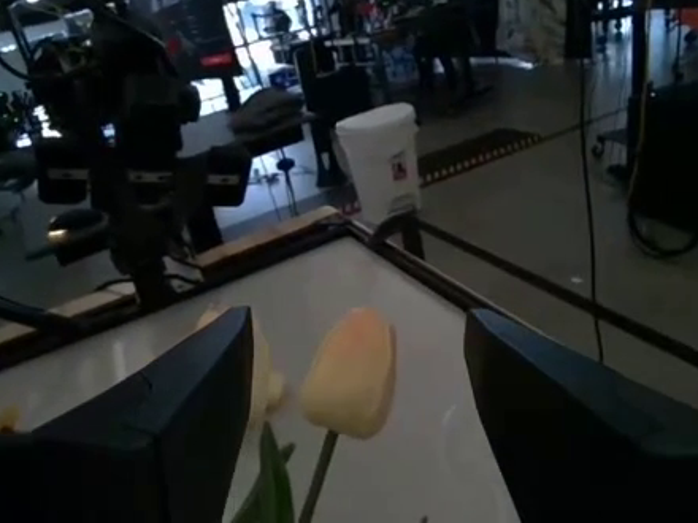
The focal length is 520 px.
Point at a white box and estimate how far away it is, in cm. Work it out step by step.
Pixel: (378, 159)
Edge pixels: (349, 174), (416, 152)
Apparent size = √((416 - 349)² + (174 - 152)²) = 71 px
Actual size ≈ 39.9 cm
Depth = focal length × actual size / apparent size = 520 × 39.9 / 71 = 292.2 cm
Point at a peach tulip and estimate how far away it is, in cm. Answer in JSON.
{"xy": [348, 371], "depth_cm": 17.9}
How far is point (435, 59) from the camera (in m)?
5.07
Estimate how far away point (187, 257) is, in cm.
97.8
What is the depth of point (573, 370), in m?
0.07
